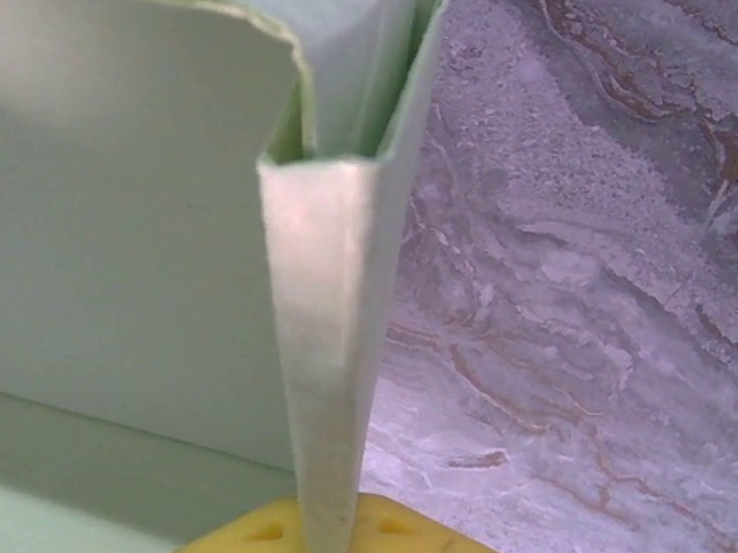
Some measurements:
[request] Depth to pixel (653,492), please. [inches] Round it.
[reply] 10 inches
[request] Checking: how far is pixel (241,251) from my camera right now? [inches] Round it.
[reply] 4 inches
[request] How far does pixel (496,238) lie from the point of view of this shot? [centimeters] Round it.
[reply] 28 centimeters
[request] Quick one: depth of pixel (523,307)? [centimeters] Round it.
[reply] 28 centimeters
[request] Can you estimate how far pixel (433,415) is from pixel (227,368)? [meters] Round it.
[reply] 0.17 meters
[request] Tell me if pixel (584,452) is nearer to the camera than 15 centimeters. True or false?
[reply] False
